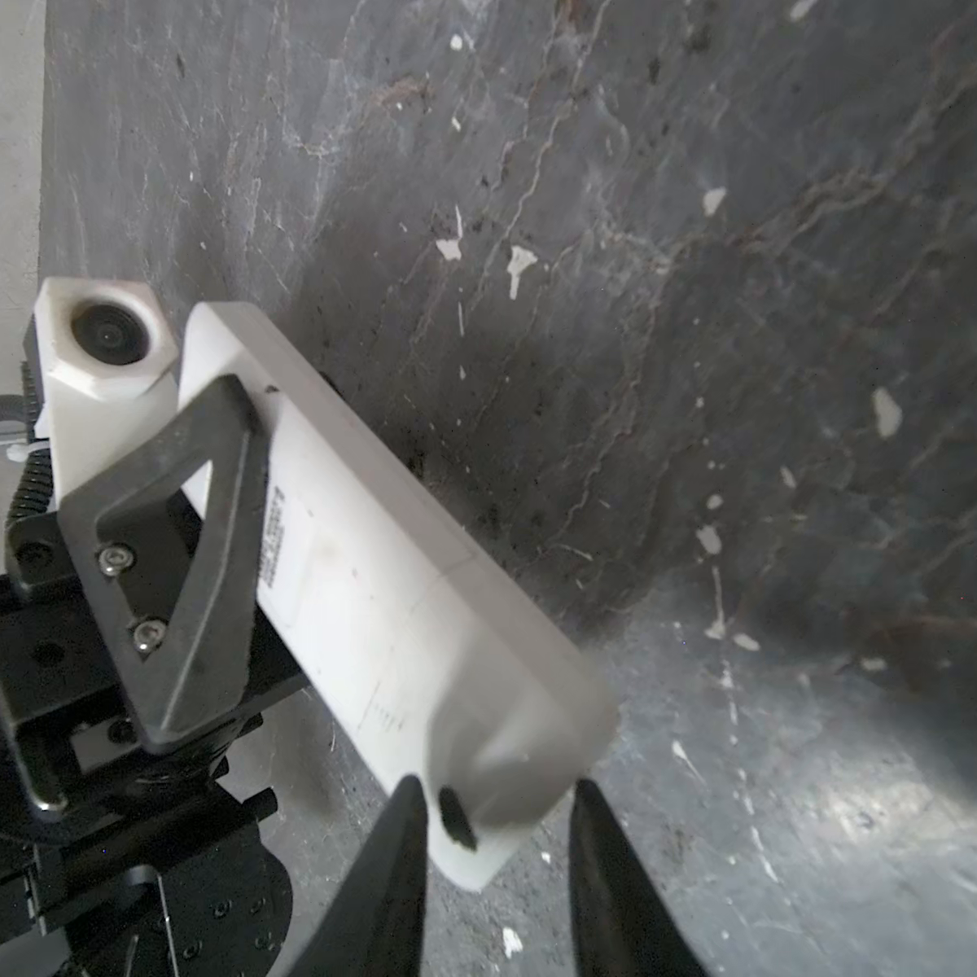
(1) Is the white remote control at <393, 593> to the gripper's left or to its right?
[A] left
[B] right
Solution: A
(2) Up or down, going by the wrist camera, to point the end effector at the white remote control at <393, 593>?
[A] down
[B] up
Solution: B
